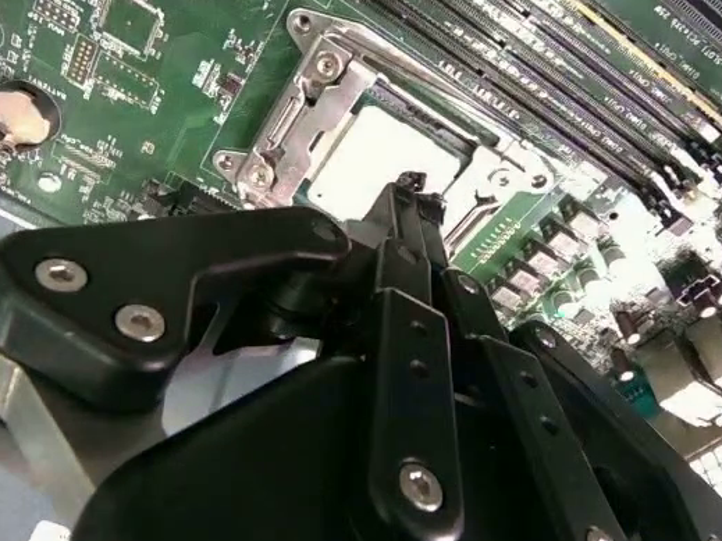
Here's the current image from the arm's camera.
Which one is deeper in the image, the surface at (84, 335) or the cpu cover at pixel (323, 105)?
The cpu cover at pixel (323, 105)
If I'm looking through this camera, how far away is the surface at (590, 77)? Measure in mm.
165 millimetres
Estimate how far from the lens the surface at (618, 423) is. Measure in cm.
9.9 centimetres
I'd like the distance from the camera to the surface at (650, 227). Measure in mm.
198 millimetres
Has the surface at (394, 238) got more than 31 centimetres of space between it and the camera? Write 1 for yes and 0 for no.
0
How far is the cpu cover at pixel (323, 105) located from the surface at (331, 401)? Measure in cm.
11.5 centimetres
